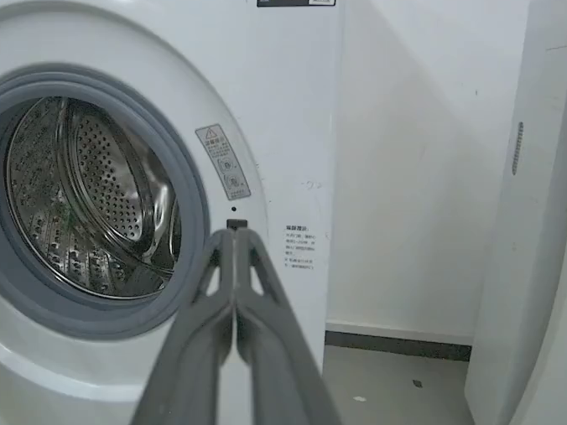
Could you work out the distance between the spot at [519, 29] and the spot at [141, 126]? I need it in cm. A rough figure will do. Use a full sentence.
=> The direct distance between the spot at [519, 29] and the spot at [141, 126] works out to 72 centimeters.
Estimate the camera's range to the spot at [409, 370]. I need it in cm. A rough figure will do. Use a full sentence.
=> From where the picture was taken, the spot at [409, 370] is about 96 centimeters away.
Out of the spot at [519, 29] and the spot at [120, 68], which is closer in? Use a full sentence.
=> When the spot at [519, 29] and the spot at [120, 68] are compared by distance to the camera, the closer is the spot at [120, 68].
quick q: the spot at [190, 204] farther from cam than the spot at [444, 272]? Write 1 for yes and 0 for no.
=> 0
Tell me how far into the scene the spot at [141, 126] sits, measured from the camera. I need it in cm. A rough figure will do. Use a full sentence.
=> Measured from the camera, the spot at [141, 126] is 41 centimeters away.
From this vantage point, how far off is the spot at [257, 173]? I need it in cm. A rough figure will do. Use a full sentence.
=> The spot at [257, 173] lies at roughly 40 centimeters from the camera.
The spot at [120, 68] and the spot at [444, 272]: distance? I need it in cm. A rough figure will do. Use a full sentence.
=> A string stretched from the spot at [120, 68] to the spot at [444, 272] would measure 79 centimeters.
What's the 3D distance the spot at [190, 204] to the spot at [409, 370]? I need it in cm. A rough figure will do. Use a full sentence.
=> The distance separating the spot at [190, 204] and the spot at [409, 370] is roughly 74 centimeters.
